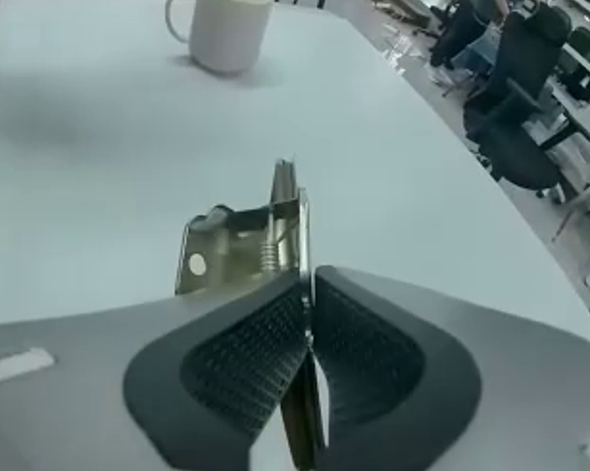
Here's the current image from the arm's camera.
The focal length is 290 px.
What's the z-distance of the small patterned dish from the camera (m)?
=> I can't spot any small patterned dish.
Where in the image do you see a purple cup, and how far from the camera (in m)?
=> I can't spot any purple cup.
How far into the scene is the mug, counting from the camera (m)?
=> 0.226 metres
